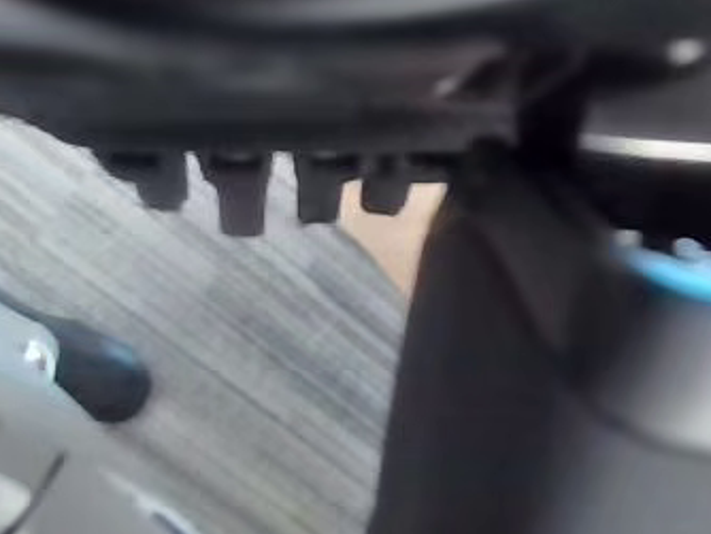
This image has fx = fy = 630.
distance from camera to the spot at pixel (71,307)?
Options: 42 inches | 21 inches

21 inches

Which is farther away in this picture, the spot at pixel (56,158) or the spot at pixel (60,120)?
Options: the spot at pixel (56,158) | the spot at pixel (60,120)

the spot at pixel (56,158)

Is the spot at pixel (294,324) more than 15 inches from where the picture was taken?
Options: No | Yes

Yes

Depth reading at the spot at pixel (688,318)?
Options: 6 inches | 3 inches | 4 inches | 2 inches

2 inches

